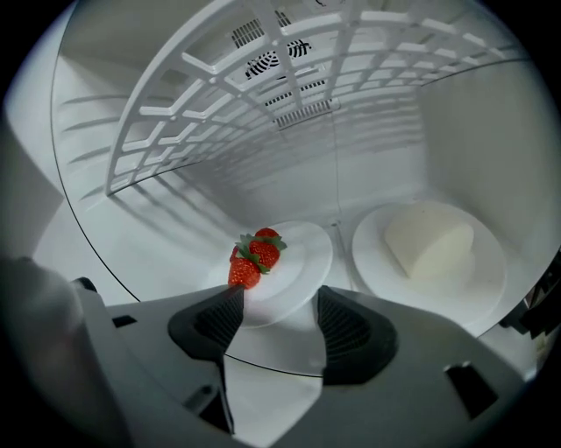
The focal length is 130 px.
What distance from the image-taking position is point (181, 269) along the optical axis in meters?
0.136

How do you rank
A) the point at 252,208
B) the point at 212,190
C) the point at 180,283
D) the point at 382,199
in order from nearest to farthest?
the point at 180,283
the point at 382,199
the point at 212,190
the point at 252,208

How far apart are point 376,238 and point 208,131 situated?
0.194 m

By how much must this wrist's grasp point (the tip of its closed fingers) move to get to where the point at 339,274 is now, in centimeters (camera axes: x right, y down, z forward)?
(6.3, -0.3, 0.7)

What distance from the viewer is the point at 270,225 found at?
0.251m

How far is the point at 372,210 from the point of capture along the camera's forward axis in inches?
6.75

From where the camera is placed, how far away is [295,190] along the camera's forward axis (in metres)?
0.209

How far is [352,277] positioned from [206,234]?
0.646 ft

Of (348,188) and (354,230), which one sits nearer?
(354,230)

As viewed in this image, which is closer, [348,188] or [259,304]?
[259,304]

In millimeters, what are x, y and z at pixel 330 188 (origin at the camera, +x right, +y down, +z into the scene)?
(79, -52, 196)

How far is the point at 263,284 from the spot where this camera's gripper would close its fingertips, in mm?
19

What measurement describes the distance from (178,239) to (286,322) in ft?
0.509

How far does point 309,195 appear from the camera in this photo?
0.686 ft

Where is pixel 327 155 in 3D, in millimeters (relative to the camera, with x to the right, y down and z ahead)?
(67, -96, 173)

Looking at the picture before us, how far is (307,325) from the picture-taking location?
88 millimetres

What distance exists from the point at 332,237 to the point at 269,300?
4.16 inches

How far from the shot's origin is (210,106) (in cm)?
6.4

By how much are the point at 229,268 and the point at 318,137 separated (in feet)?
0.722

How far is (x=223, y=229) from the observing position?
0.716 ft

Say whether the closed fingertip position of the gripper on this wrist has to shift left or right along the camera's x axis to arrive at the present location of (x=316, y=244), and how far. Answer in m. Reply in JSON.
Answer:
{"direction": "right", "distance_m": 0.046}

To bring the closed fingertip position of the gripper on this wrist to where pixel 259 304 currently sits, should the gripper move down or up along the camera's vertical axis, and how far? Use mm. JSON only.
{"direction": "down", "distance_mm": 19}

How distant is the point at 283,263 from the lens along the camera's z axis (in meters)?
0.135

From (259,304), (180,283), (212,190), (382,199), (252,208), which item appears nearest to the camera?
(259,304)

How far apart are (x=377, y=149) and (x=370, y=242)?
139mm

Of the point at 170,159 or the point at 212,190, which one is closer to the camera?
the point at 170,159

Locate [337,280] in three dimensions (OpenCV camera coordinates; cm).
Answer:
(5.2, 5.4, 10.9)
